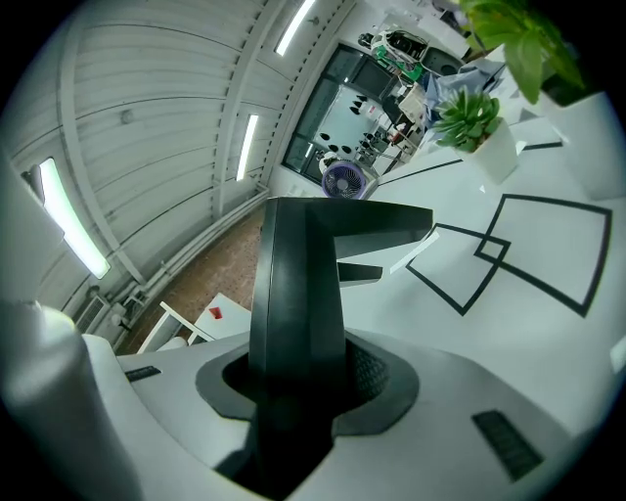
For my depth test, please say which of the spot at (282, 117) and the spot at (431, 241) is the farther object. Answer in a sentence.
Of the spot at (282, 117) and the spot at (431, 241), the more distant from the viewpoint is the spot at (282, 117).

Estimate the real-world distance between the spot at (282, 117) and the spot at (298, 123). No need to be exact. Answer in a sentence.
The estimated distance from the spot at (298, 123) to the spot at (282, 117) is 0.5 metres.

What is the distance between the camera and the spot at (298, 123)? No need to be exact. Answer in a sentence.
The estimated depth of the spot at (298, 123) from the camera is 3.0 metres.

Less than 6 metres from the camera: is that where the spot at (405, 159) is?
Yes

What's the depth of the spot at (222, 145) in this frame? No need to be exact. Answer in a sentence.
The camera is separated from the spot at (222, 145) by 1.8 metres.

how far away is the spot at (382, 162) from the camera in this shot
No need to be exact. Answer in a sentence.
From the look of it, the spot at (382, 162) is 2.9 metres from the camera.

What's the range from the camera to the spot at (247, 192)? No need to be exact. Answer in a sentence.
The distance between the lens and the spot at (247, 192) is 3.6 metres.

